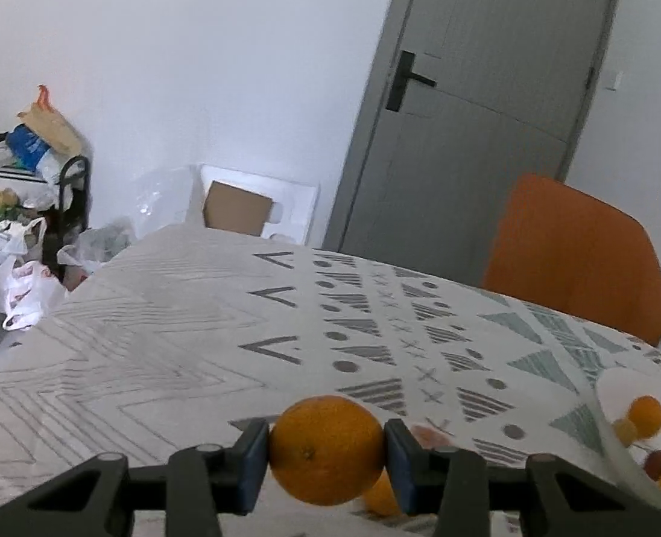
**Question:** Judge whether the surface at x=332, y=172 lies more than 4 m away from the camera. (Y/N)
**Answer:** N.

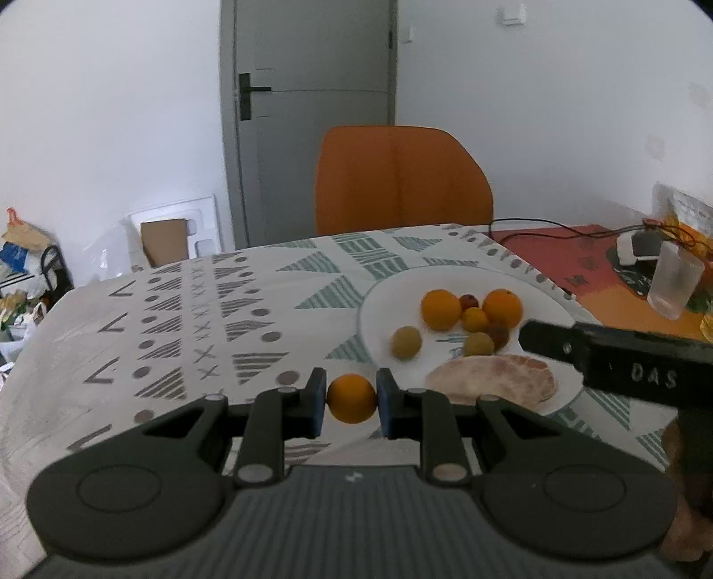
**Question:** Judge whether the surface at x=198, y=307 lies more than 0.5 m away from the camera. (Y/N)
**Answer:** N.

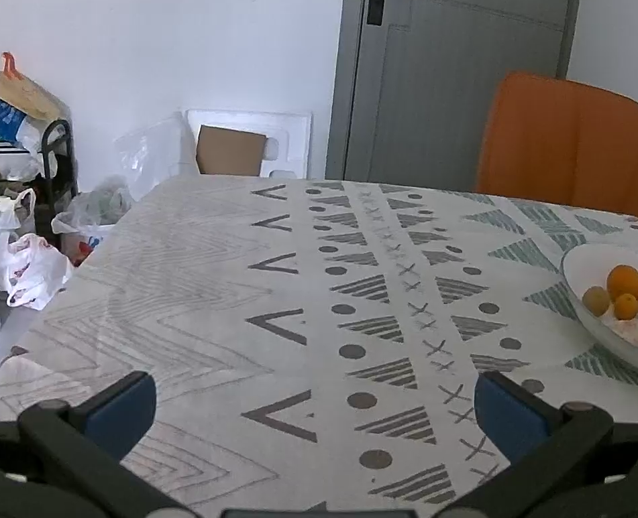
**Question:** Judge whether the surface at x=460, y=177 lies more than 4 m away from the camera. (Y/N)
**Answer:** N.

